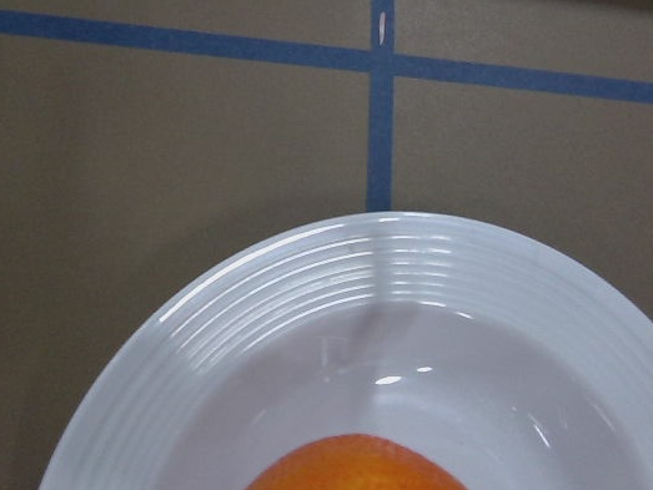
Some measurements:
### Which is closer: point (19, 369), point (226, 120)?
point (19, 369)

### Which is closer: point (411, 337), point (561, 153)?
point (411, 337)

### What depth does the camera see point (76, 323) at? Give it in centimeters.
19.9

### How far from the camera would you say point (88, 72) is? Give it in centimeters.
22.0

### Depth of point (460, 438) from the viewer? Give it in centimeters.
20.3

